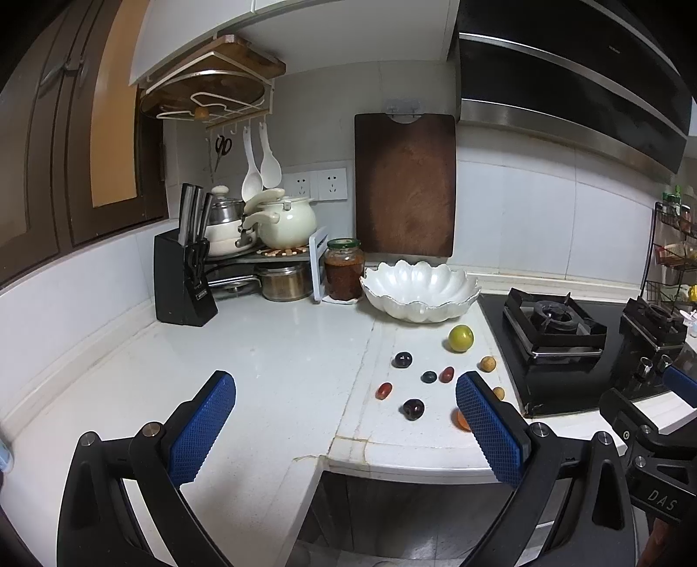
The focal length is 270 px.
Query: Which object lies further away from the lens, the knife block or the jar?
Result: The jar
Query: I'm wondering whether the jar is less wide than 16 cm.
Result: Yes
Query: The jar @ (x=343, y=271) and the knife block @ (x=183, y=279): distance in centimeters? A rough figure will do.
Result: 38 cm
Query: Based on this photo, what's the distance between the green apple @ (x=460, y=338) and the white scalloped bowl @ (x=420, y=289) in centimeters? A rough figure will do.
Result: 28 cm
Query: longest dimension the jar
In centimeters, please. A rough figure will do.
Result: 16 cm
